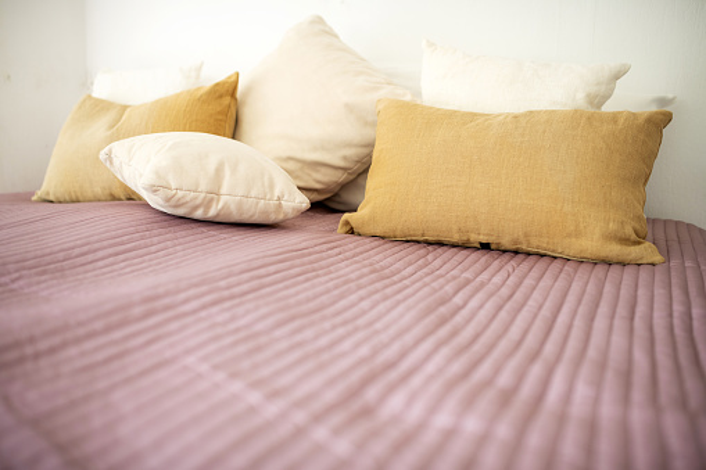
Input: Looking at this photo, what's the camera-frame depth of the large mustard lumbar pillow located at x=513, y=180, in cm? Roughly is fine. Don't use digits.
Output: One hundred three centimetres.
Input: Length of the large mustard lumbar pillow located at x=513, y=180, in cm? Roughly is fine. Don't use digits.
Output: Fifty-three centimetres.
